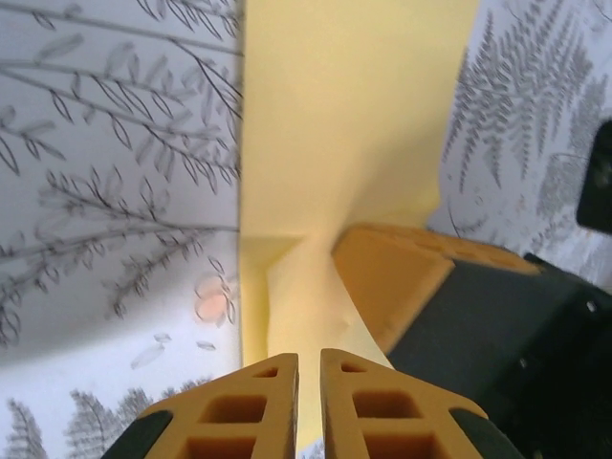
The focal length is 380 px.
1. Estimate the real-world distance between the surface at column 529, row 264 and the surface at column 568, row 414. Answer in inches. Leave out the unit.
1.8
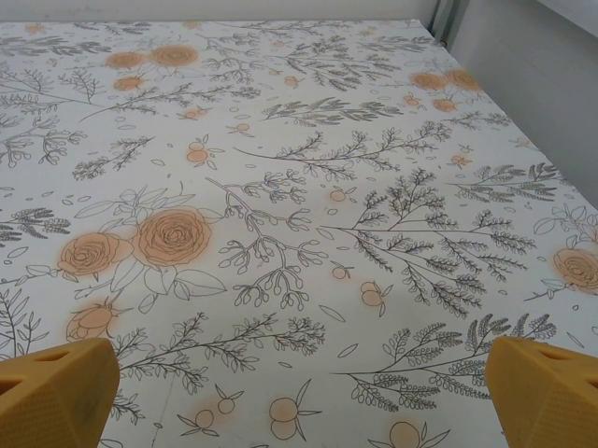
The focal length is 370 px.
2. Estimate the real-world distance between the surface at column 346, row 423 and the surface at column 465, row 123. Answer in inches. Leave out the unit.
9.4
